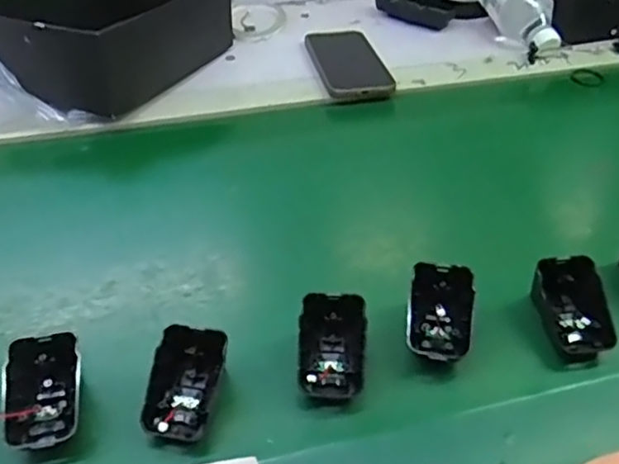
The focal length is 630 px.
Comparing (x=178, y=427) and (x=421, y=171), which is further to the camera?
(x=421, y=171)

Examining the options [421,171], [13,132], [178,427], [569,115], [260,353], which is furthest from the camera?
[421,171]

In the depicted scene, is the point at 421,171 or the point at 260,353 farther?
the point at 421,171

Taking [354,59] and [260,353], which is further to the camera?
[354,59]

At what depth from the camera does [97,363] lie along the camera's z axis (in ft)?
1.432

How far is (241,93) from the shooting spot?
705 mm

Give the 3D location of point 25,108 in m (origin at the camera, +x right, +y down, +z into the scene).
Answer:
(-0.279, -0.121, 0.618)

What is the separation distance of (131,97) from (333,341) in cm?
36.9

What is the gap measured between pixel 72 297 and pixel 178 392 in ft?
0.432

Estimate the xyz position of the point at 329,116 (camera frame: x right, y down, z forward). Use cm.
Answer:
(2.3, -13.2, 72.0)

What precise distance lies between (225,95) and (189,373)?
0.379 m

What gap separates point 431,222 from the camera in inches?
43.38

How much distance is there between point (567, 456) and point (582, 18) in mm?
592

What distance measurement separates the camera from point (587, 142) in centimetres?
91.8

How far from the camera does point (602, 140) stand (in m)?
0.903

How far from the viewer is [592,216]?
996mm

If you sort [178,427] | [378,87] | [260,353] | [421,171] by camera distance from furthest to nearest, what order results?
[421,171], [378,87], [260,353], [178,427]

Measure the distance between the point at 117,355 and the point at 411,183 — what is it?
704mm

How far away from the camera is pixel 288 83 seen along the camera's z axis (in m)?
0.718

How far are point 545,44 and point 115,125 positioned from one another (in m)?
0.511

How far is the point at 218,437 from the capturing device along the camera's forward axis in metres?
0.402

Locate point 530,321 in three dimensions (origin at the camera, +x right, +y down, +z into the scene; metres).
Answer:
(0.164, 0.067, 0.468)

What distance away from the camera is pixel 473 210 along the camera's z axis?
1079 millimetres
